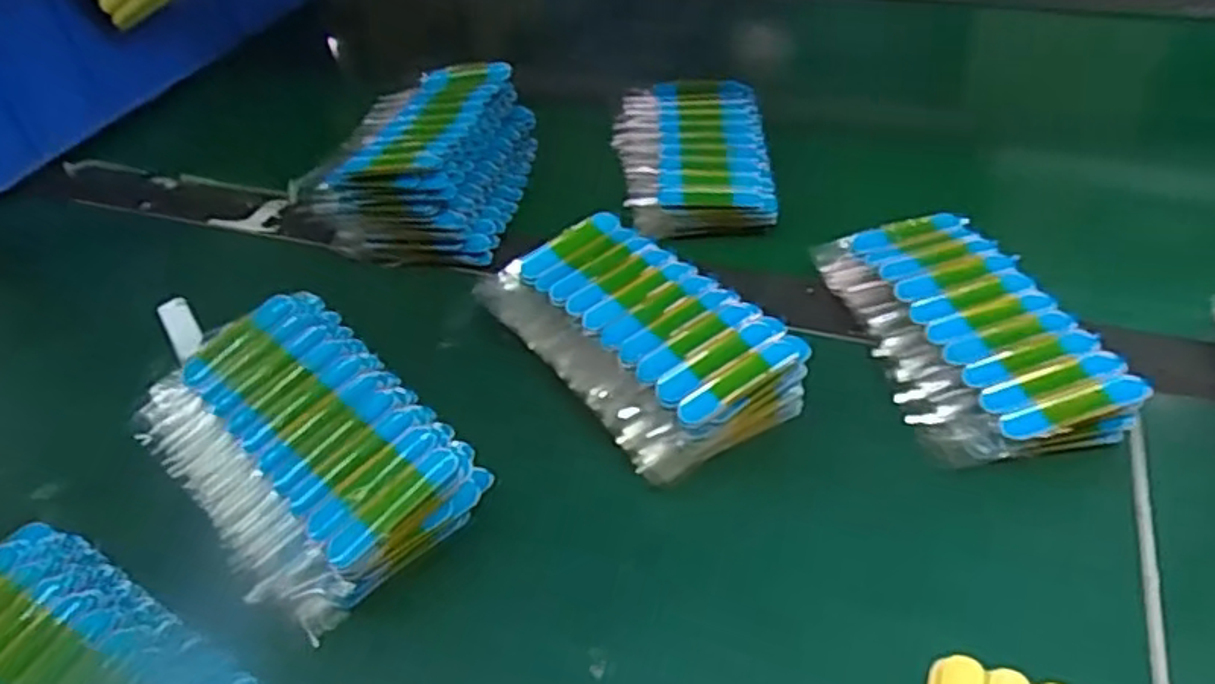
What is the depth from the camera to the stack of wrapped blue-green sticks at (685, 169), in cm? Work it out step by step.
Edge pixels: (611, 146), (767, 146)
Physical size across the view: about 10.2 cm
Apparent size = 767 - 611 = 156 px
Focal length: about 860 px
Distance = focal length * physical size / apparent size = 860 * 10.2 / 156 = 56.2 cm
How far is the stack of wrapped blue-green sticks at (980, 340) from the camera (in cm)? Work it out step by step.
Edge pixels: (849, 235), (1077, 449)
Physical size across the view: about 15.2 cm
Apparent size = sqrt((1077 - 849)^2 + (449 - 235)^2) = 313 px
Distance = focal length * physical size / apparent size = 860 * 15.2 / 313 = 41.8 cm
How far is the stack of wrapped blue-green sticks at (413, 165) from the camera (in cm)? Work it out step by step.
Edge pixels: (290, 183), (528, 183)
Physical size across the view: about 15.2 cm
Apparent size = 528 - 290 = 238 px
Distance = focal length * physical size / apparent size = 860 * 15.2 / 238 = 54.9 cm
